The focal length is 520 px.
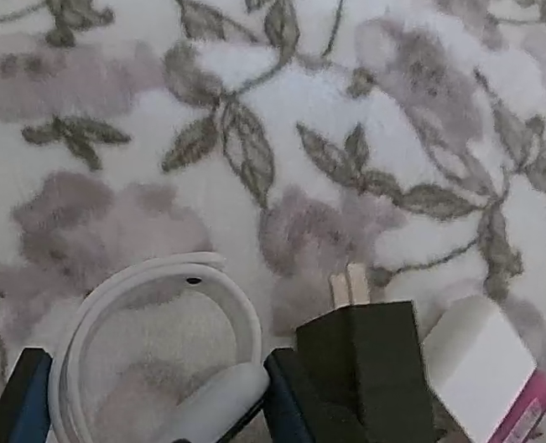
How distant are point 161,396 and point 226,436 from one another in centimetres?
5.7

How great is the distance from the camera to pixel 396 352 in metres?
0.144

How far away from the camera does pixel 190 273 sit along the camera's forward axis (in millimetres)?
127

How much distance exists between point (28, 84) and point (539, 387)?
239 mm

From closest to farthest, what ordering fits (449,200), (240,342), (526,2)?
(240,342)
(449,200)
(526,2)

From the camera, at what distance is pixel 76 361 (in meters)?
0.112

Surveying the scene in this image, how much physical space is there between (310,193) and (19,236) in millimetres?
107

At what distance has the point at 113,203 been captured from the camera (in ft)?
0.561

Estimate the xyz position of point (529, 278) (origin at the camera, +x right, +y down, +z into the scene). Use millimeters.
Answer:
(123, 25, 222)

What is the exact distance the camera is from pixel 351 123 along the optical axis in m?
0.209

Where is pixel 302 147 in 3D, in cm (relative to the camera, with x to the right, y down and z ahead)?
(1.2, -2.9, 20.1)

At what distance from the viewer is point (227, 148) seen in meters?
0.191

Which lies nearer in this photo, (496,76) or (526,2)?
(496,76)

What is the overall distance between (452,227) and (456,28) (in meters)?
0.117

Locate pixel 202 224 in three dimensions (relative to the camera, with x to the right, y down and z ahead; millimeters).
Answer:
(-25, 1, 179)

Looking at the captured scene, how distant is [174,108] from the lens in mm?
187

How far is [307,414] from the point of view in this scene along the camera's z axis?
9.7 centimetres

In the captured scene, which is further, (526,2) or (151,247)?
(526,2)

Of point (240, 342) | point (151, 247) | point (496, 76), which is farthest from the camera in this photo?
point (496, 76)

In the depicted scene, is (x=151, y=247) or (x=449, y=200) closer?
(x=151, y=247)

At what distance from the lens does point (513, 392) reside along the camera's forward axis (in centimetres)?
17.3

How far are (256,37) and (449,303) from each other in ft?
0.450
